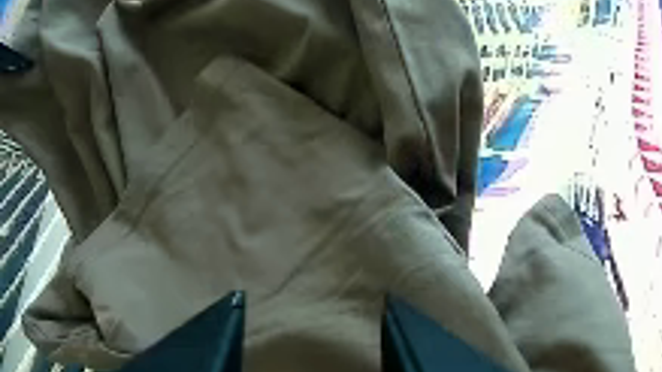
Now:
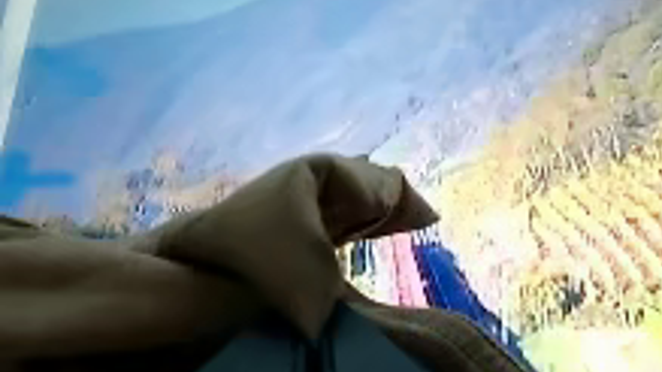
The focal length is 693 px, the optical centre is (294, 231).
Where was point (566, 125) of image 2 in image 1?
out of view
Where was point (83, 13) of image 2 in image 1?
out of view
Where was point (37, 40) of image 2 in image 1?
out of view
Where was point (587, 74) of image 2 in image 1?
out of view
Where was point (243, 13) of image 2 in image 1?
out of view
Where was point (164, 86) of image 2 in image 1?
out of view
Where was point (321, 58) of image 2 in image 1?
out of view
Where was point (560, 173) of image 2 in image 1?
out of view
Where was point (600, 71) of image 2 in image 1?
out of view
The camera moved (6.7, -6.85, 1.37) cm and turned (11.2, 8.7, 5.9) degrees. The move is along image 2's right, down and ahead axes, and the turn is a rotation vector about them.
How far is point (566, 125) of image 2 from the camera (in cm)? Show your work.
Same point in image 1: out of view, so can't triangulate
Depth ~ 36.0 cm
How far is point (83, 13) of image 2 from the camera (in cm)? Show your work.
Same point in image 1: out of view, so can't triangulate
Depth ~ 50.8 cm
